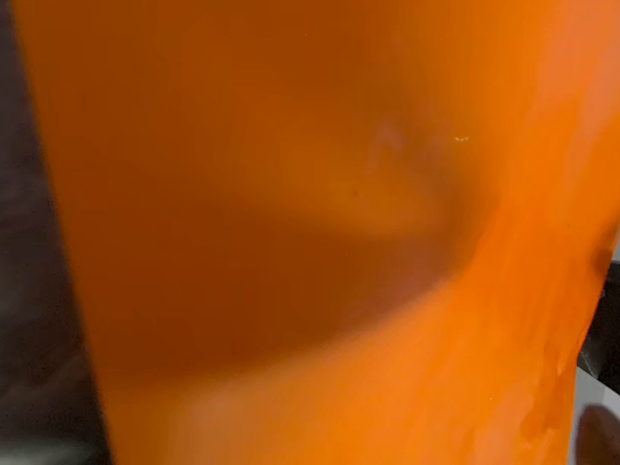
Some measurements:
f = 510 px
How far is pixel <12, 253> from where the picture was taken?

About 78 mm

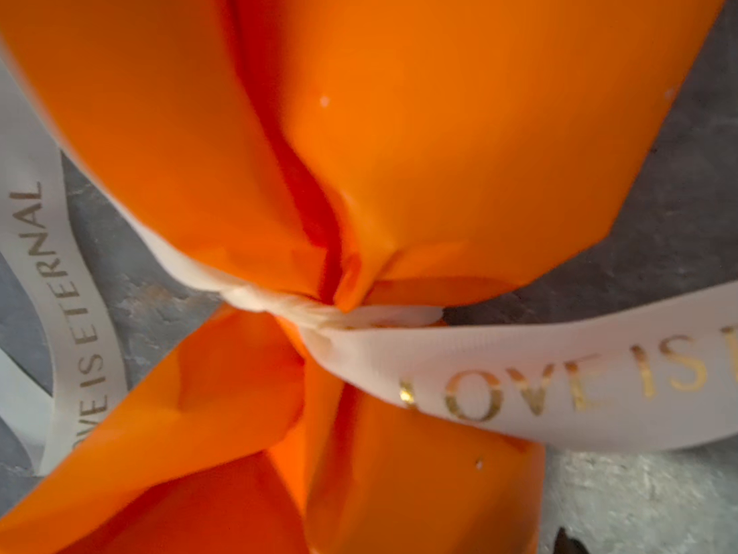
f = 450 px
How far is pixel <676, 135> from where the picture was taken?

About 92 mm

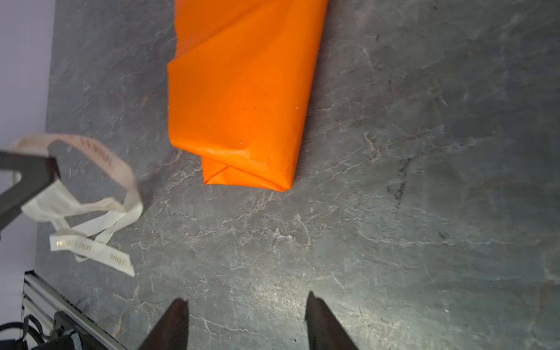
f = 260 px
How far is pixel <480, 136> from where the picture was taken?

About 186 mm

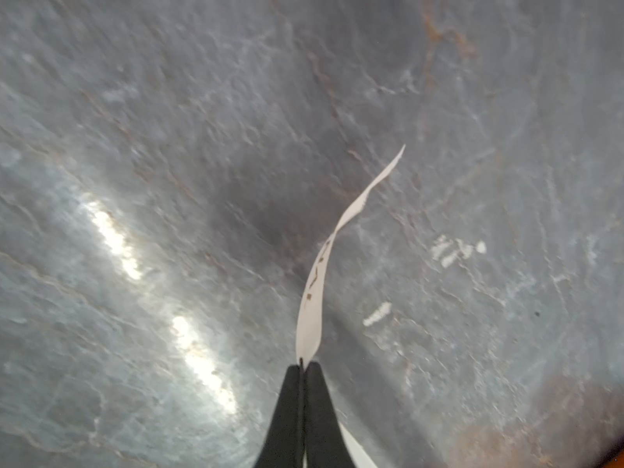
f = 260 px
How far is pixel <493, 198> from where the picture was taken?

About 146 mm

